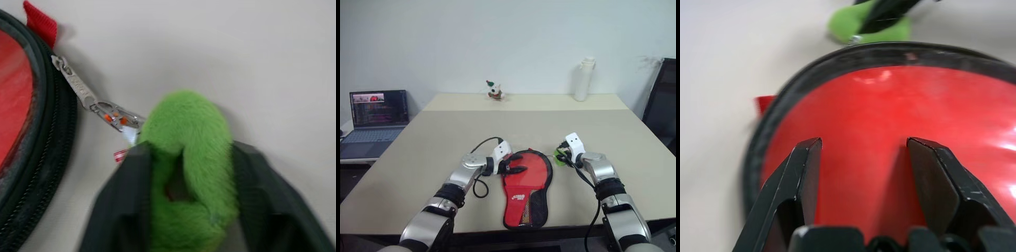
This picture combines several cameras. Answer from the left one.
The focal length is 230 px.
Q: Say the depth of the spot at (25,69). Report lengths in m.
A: about 0.122 m
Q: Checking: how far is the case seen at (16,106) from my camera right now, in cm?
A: about 11.4 cm
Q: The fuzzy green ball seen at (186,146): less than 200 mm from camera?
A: yes
